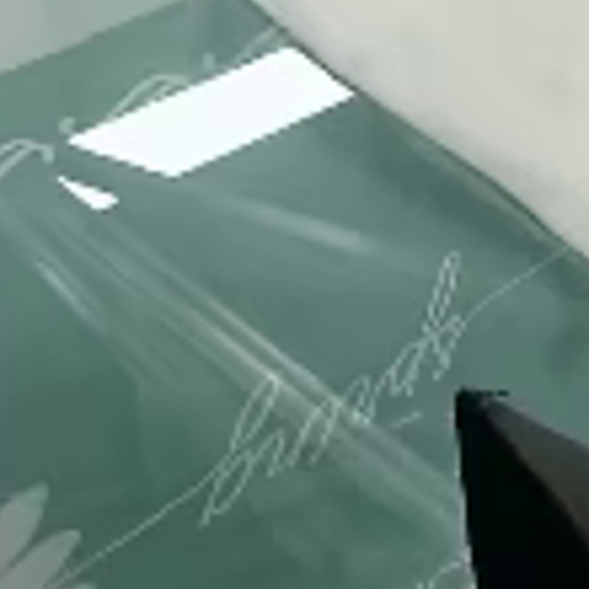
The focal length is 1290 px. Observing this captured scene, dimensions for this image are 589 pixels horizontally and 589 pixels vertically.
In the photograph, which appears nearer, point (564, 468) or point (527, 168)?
point (564, 468)

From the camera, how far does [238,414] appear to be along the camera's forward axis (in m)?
0.326

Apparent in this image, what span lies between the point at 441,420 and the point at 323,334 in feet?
0.241

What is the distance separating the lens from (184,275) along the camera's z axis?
0.957ft

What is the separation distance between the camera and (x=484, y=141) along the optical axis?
34.1 centimetres

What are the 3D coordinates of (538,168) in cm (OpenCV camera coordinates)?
(6.8, -3.5, 36.1)

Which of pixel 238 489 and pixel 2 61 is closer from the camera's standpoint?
pixel 2 61

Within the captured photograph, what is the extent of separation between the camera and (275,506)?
0.356 m

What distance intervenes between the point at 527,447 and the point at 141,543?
23.4cm

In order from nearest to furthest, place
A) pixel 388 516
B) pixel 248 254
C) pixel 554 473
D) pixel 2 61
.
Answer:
pixel 554 473 < pixel 2 61 < pixel 248 254 < pixel 388 516

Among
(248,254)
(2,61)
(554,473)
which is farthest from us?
(248,254)

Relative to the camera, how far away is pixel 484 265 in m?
0.370

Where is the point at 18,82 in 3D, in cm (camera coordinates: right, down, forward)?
(-5.2, -4.0, 24.0)

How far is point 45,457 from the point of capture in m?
0.287

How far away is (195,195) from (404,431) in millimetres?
129

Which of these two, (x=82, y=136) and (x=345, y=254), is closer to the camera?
(x=82, y=136)

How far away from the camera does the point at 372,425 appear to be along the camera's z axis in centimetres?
36.9

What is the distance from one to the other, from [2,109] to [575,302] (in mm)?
230

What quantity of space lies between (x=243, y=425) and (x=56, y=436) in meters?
0.059

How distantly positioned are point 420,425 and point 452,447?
0.076 ft

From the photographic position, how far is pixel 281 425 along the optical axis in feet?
1.117

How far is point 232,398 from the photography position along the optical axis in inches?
12.69

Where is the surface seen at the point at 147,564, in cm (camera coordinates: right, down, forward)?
(-3.8, 6.9, 33.0)
